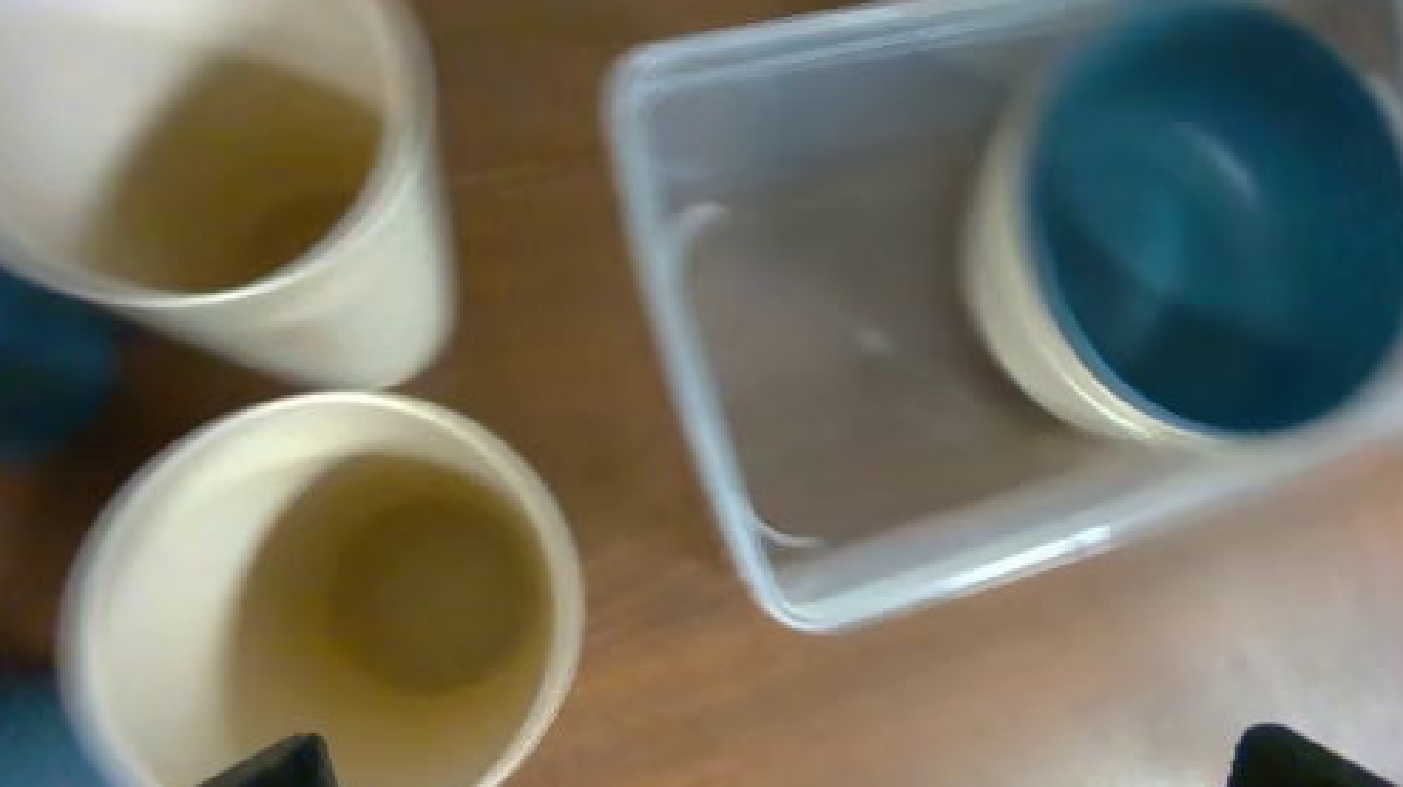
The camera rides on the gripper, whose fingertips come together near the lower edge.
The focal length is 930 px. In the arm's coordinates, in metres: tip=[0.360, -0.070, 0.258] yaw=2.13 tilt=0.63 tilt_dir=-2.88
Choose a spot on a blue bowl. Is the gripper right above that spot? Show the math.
Blue bowl: at (1219, 191)
Where the gripper would land: (640, 635)
Error right in the picture ≈ 0.241 m
Error up in the picture ≈ 0.193 m
Picture right, in the arm's axes = (cos(yaw), sin(yaw)) = (cos(2.13), sin(2.13)) = (-0.531, 0.848)
Picture up, in the arm's axes = (-sin(yaw), cos(yaw)) = (-0.848, -0.531)
Move = error right × picture right + error up × picture up = 0.241 × (-0.531, 0.848) + 0.193 × (-0.848, -0.531) = (-0.292, 0.102) m
Goal = tip + move = (0.360, -0.070) + (-0.292, 0.102) = (0.068, 0.032) m
Distance to move = √((-0.292)² + 0.102²) = 0.309 m
Lined up (within 0.02 m)? 0.309 ≥ 0.02, so no
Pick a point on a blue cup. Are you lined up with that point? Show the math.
Blue cup: at (1, 353)
Where the gripper would land: (640, 635)
Error right in the picture ≈ -0.189 m
Error up in the picture ≈ 0.082 m
Picture right, in the arm's axes = (cos(yaw), sin(yaw)) = (cos(2.13), sin(2.13)) = (-0.531, 0.848)
Picture up, in the arm's axes = (-sin(yaw), cos(yaw)) = (-0.848, -0.531)
Move = error right × picture right + error up × picture up = -0.189 × (-0.531, 0.848) + 0.082 × (-0.848, -0.531) = (0.031, -0.204) m
Goal = tip + move = (0.360, -0.070) + (0.031, -0.204) = (0.391, -0.274) m
Distance to move = √(0.031² + (-0.204)²) = 0.206 m
Lined up (within 0.02 m)? 0.206 ≥ 0.02, so no
